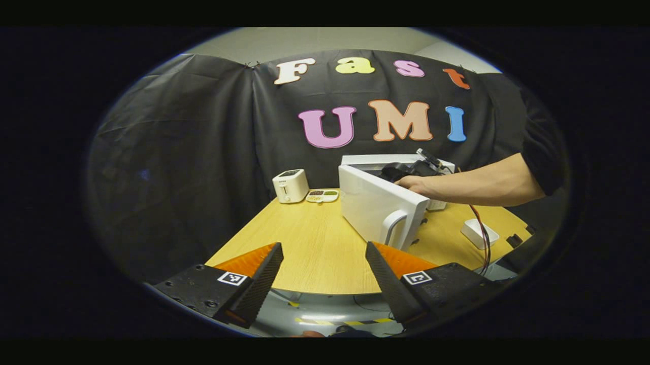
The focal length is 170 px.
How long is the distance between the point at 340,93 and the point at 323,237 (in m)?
0.80

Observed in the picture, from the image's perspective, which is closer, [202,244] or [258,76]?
[202,244]

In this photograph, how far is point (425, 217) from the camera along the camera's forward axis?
0.53 m

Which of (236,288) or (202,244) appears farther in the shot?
(202,244)

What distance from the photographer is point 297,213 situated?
672 mm

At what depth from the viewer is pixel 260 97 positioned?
79.4 centimetres

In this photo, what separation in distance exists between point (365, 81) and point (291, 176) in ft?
2.31

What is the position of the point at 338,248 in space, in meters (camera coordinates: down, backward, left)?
(0.205, -0.427, -0.037)

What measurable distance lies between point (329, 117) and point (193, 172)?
74.7 cm

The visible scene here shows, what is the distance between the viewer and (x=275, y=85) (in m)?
0.79

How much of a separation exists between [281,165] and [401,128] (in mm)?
721

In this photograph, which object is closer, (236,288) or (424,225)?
(236,288)

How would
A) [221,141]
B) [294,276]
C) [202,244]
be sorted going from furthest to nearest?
[221,141], [202,244], [294,276]

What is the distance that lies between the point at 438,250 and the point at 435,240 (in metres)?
0.05

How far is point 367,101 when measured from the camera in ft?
2.40

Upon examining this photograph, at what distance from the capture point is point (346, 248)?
425 mm

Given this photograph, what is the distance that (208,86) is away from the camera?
1.684 ft

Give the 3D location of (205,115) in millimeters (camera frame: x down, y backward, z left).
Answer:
(-383, -557, 580)

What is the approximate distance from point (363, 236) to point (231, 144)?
0.80 metres

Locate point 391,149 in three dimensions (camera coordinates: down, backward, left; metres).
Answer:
(-0.216, -0.801, -0.357)

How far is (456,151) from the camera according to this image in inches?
28.54

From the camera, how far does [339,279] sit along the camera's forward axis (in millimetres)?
312

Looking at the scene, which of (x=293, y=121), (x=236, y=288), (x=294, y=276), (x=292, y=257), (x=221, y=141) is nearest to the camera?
(x=236, y=288)
